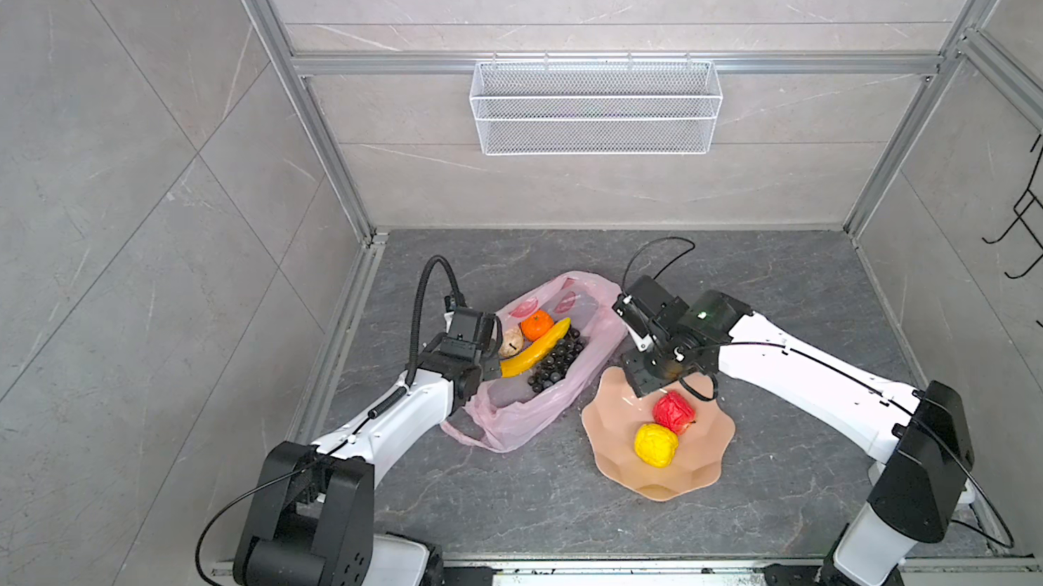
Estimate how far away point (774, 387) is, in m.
0.533
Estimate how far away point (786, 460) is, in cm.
88.7
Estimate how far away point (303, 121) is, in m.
1.004
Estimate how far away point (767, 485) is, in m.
0.854
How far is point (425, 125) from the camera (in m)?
1.050
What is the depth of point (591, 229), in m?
1.238
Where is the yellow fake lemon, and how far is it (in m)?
(653, 441), 0.838 m
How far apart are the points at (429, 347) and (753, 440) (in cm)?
58.2
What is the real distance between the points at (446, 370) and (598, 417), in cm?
34.8
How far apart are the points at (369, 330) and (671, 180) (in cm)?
73.1
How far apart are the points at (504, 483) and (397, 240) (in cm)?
64.7
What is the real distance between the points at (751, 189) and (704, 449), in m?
0.612
